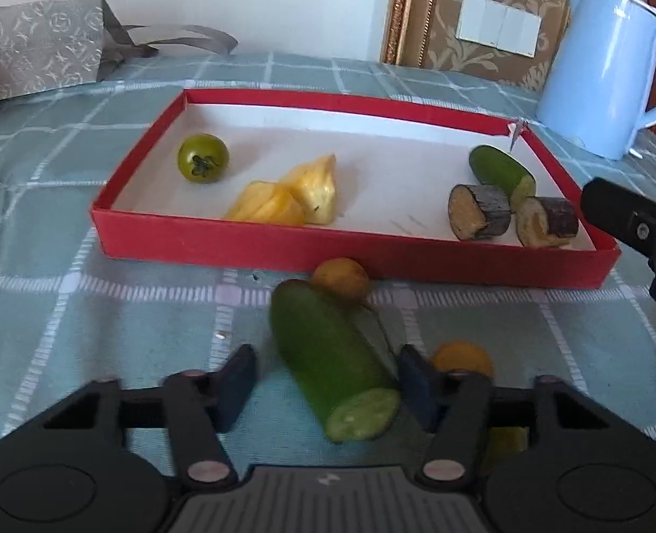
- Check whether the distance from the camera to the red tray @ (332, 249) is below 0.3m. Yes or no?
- Yes
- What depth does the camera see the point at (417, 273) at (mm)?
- The camera is 207mm from the point at (417, 273).
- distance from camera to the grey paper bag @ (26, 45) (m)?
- 0.343m from the camera.
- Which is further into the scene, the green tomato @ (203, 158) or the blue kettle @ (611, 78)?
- The blue kettle is the farther one.
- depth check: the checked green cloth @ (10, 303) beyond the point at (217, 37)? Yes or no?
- No
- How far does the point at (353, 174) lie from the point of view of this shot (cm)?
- Somewhere near 28.8cm.
